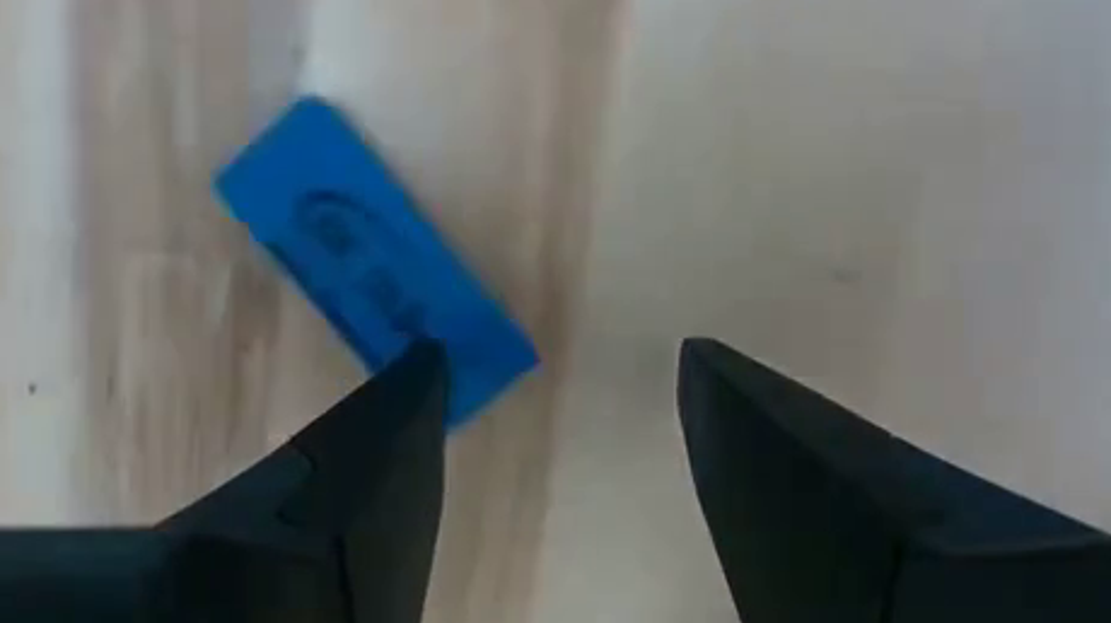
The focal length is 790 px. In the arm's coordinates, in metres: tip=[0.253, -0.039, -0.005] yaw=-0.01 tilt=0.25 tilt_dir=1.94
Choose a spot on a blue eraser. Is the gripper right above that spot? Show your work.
Blue eraser: pixel (312, 191)
Spot straight below the gripper: (560, 365)
Offset right in the picture ≈ -0.036 m
Offset up in the picture ≈ 0.026 m
Picture right, in the arm's axes = (cos(yaw), sin(yaw)) = (cos(-0.01), sin(-0.01)) = (1.000, -0.010)
Picture up, in the arm's axes = (-sin(yaw), cos(yaw)) = (0.010, 1.000)
Move = offset right × picture right + offset up × picture up = -0.036 × (1.000, -0.010) + 0.026 × (0.010, 1.000) = (-0.036, 0.026) m
Target = tip + move = (0.253, -0.039) + (-0.036, 0.026) = (0.217, -0.013) m
Distance to move = √((-0.036)² + 0.026²) = 0.044 m
Lined up (within 0.02 m)? 0.044 ≥ 0.02, so no
